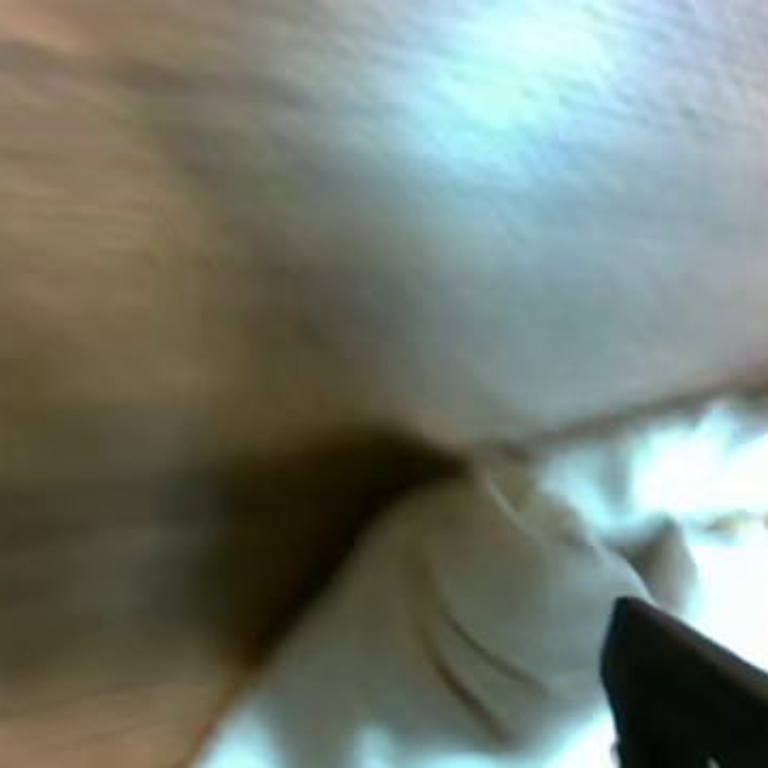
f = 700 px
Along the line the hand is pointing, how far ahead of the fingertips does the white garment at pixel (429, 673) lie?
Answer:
24 millimetres
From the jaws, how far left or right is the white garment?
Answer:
28 millimetres to the right
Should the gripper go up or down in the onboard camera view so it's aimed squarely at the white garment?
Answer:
down
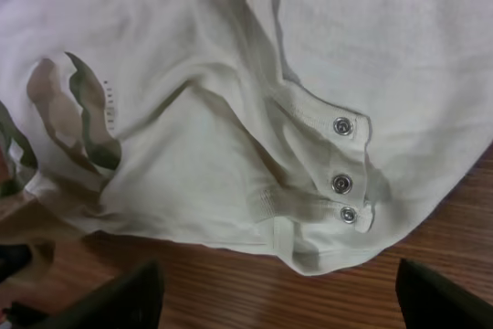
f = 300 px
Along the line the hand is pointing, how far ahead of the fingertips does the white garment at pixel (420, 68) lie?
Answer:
58 millimetres
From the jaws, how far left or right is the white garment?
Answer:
56 millimetres to the right
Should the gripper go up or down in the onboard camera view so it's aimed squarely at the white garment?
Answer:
up
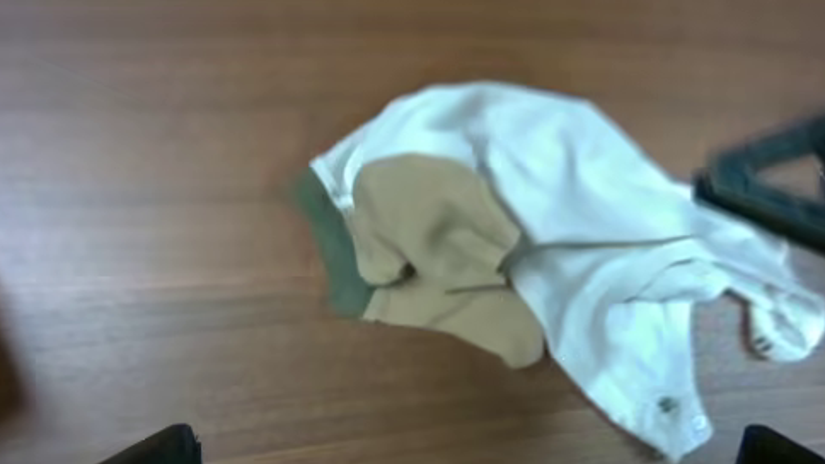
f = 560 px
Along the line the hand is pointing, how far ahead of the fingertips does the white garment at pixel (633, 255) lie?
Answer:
242 millimetres
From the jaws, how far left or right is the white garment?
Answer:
101 millimetres to the right
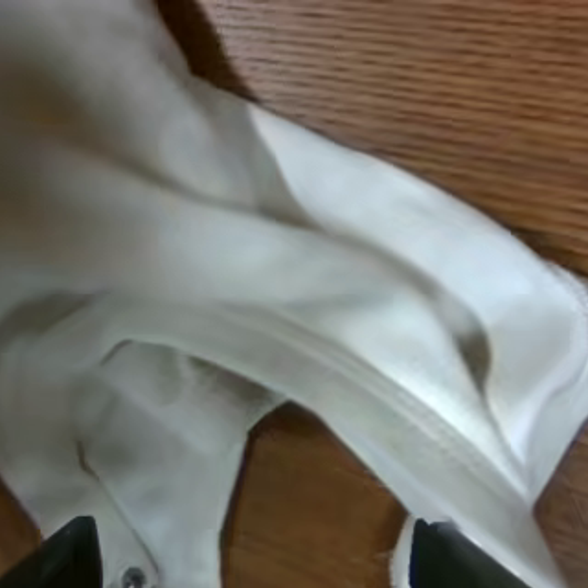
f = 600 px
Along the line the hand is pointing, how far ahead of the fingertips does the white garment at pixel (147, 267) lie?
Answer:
72 millimetres
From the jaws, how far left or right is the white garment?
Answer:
31 millimetres to the left
